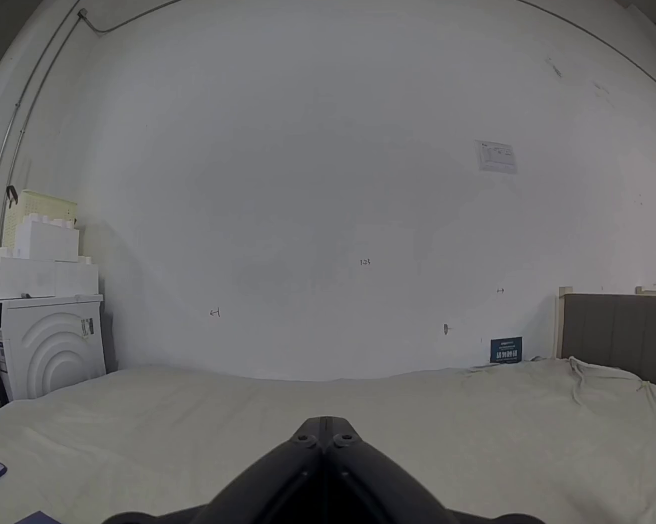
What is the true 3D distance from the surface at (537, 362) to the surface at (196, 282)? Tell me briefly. The distance is about 152.2 cm.
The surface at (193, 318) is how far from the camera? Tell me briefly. It's 115.1 cm away.
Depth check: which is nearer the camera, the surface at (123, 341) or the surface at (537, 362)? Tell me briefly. The surface at (537, 362) is closer.
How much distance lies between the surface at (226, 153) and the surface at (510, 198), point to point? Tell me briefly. Close to 133.4 cm.
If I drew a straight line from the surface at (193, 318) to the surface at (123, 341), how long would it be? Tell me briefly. I get 46.6 cm.
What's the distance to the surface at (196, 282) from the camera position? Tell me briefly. Approximately 116.7 cm.
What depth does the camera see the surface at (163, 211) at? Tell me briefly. About 121.1 cm.
